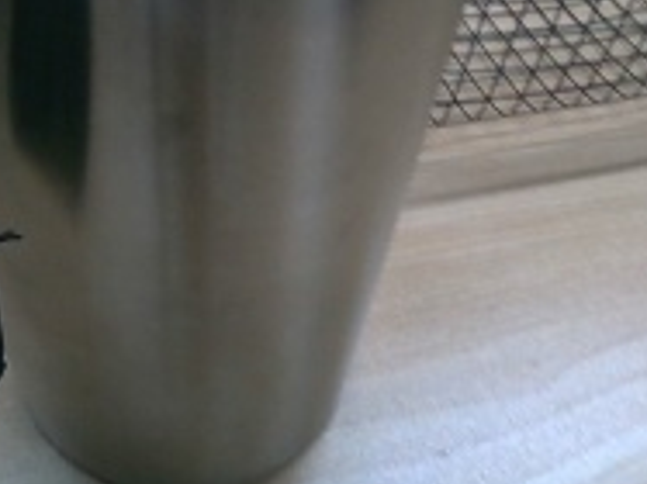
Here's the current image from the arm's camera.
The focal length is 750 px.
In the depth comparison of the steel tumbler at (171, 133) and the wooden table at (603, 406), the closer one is the steel tumbler.
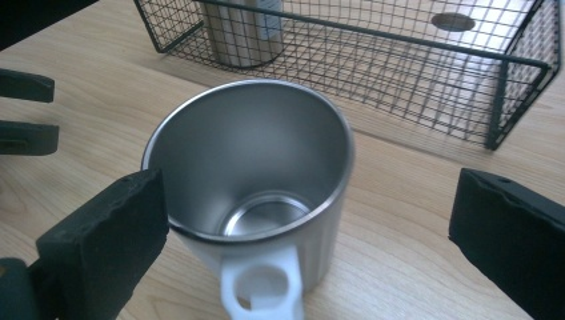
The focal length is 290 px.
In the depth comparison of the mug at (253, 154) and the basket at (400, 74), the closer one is the mug.
